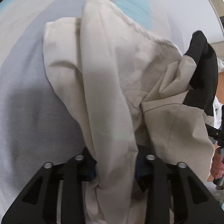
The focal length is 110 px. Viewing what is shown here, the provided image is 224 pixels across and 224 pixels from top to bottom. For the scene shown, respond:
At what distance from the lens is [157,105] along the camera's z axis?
0.104 m

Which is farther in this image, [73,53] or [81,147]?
[81,147]

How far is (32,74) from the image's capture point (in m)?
0.093

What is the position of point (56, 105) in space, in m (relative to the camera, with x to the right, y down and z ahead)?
(-0.063, -0.007, 0.109)

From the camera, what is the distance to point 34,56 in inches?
3.65

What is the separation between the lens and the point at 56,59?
0.288 ft

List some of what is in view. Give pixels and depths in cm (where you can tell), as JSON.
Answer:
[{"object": "jacket", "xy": [109, 77], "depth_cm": 7.9}, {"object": "bed", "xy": [12, 107]}]

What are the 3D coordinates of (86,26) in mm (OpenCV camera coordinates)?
(-26, -84, 76)

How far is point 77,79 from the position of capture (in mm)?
95

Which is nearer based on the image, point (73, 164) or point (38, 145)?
point (73, 164)

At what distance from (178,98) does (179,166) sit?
0.066 m

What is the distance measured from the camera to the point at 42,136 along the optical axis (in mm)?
95

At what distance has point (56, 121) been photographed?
0.107 meters

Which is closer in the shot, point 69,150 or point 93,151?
point 93,151

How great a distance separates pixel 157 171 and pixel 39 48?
178 mm

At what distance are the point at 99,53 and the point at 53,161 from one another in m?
0.119

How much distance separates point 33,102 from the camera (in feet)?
0.306
